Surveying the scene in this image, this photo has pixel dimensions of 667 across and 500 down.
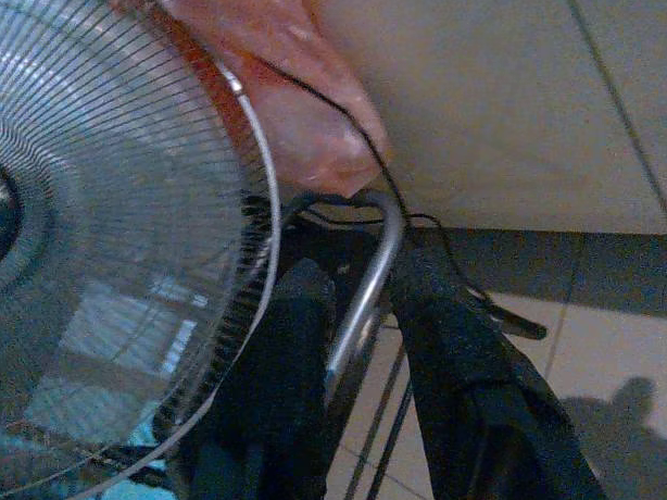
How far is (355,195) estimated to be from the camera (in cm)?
50.9

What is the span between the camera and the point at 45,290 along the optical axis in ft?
1.158

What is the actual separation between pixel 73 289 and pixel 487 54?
430mm

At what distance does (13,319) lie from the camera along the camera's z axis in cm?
34.2

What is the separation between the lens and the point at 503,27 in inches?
14.80

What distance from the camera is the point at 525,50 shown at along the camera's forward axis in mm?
390

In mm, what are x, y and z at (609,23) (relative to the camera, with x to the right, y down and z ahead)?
(215, -176, 335)

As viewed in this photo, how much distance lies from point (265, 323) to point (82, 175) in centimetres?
34.6

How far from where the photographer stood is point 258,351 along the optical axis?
7.1 centimetres

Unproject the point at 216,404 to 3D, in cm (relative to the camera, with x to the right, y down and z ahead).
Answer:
(-1.7, 2.3, 6.5)

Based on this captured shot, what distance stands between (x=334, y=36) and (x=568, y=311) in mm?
570

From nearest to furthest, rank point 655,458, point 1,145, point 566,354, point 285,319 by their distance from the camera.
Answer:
point 285,319 < point 1,145 < point 655,458 < point 566,354

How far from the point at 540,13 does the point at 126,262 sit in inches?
15.84

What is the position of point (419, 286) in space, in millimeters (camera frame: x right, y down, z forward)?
(17, 7, 84)

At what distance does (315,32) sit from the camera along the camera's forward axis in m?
0.407

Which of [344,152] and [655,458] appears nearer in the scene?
[344,152]

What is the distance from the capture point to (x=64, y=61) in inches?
13.23

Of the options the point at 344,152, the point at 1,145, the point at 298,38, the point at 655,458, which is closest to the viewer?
the point at 1,145

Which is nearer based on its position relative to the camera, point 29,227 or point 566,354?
point 29,227

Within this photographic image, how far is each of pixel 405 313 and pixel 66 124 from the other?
1.187ft

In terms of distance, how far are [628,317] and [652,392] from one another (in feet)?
0.364

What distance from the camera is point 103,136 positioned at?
352mm

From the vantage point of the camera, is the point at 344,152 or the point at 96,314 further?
the point at 344,152
